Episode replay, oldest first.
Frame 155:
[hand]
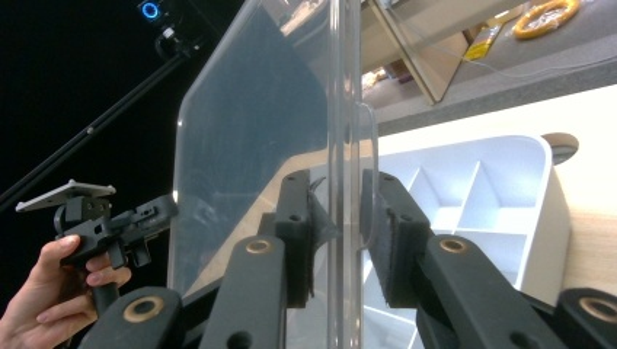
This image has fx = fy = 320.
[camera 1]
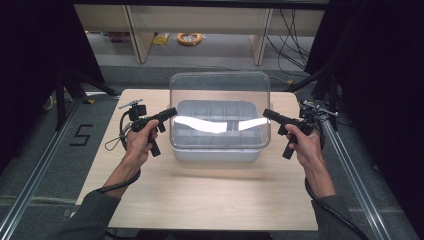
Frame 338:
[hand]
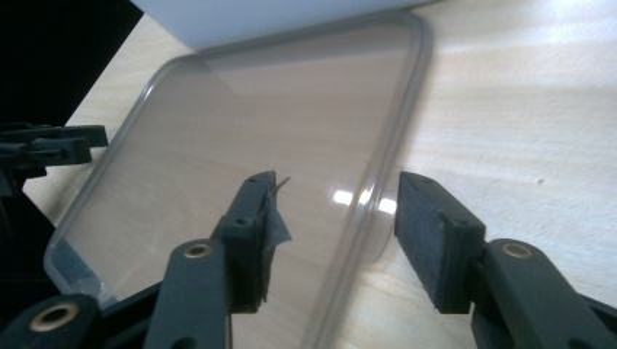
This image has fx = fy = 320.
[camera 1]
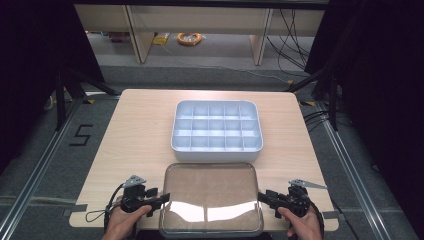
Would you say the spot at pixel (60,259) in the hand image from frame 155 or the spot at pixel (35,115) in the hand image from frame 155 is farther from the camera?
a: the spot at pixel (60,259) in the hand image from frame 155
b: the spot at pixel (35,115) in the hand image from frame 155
b
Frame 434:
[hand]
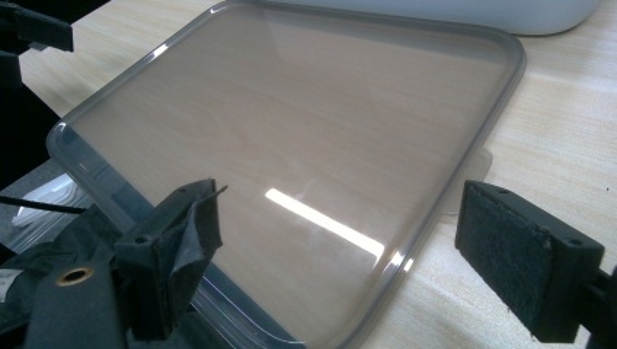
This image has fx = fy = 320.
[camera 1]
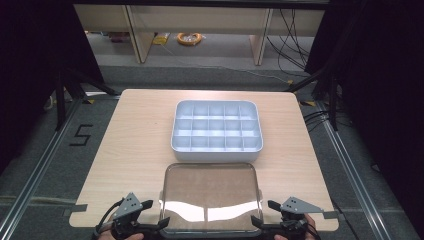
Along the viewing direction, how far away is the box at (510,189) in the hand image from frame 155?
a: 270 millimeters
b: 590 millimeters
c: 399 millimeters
a
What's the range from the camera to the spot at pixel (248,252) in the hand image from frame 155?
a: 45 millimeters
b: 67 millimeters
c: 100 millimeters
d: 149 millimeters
b
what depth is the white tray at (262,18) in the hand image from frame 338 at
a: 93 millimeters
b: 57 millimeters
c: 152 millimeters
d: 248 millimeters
d
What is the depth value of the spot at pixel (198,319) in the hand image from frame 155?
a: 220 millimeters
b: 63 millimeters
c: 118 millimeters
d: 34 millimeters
b
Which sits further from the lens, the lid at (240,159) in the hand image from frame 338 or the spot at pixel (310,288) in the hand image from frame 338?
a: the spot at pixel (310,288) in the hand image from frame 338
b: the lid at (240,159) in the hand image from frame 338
b
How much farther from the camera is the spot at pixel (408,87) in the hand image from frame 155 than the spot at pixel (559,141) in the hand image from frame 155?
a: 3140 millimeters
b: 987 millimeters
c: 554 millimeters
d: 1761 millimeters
d
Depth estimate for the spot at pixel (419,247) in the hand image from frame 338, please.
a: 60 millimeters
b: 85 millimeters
b
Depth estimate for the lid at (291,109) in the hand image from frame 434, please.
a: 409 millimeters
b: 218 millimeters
b
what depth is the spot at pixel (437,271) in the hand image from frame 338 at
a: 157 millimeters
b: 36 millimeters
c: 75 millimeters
c
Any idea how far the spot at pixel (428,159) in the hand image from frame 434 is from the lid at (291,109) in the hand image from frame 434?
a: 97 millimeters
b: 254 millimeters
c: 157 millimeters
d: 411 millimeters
a
